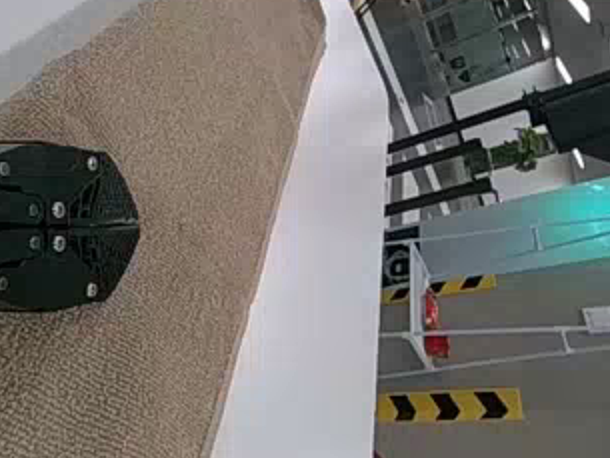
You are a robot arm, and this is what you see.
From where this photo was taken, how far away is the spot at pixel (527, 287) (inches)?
85.5 in
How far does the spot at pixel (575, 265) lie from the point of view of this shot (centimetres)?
214.0 cm
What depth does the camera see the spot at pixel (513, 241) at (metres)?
2.382 m
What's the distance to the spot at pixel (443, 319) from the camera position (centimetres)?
226.7 cm
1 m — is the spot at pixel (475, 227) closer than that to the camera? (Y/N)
N
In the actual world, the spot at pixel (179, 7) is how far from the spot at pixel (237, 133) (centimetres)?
9.4 cm
